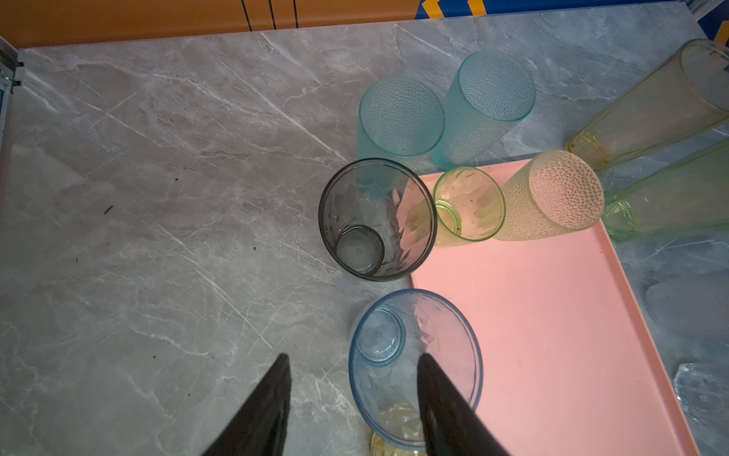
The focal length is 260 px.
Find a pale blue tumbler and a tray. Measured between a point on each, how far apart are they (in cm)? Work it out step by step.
Pale blue tumbler: at (492, 92), depth ≈ 24.5 cm
Tray: at (578, 395), depth ≈ 28.8 cm
Offset across the image ≈ 32.2 cm
Depth offset = 28.8 - 24.5 = 4.3 cm
Straight-line distance = sqrt(offset across the image^2 + depth offset^2) = sqrt(32.2^2 + 4.3^2) = 32.5 cm
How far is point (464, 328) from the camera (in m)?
0.16
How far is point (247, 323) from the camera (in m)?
0.28
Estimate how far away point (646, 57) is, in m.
0.44
